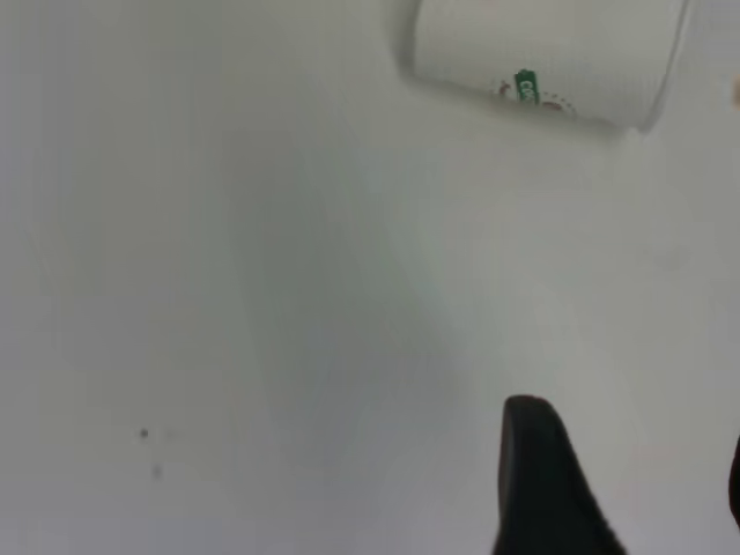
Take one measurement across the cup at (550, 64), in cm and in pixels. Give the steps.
Real size ≈ 13.0 cm
Edge pixels: (414, 64), (672, 64)
Size in pixels = 672 − 414 = 258 px
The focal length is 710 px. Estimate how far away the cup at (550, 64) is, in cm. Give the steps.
Depth = focal length × real size ÷ size in pixels = 710 × 13.0 ÷ 258 = 35.8 cm
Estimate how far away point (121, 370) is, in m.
0.406
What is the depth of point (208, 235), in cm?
40.8
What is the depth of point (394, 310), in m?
0.402
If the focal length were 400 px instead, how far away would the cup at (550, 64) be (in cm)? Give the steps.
Depth = focal length × real size ÷ size in pixels = 400 × 13.0 ÷ 258 = 20.2 cm
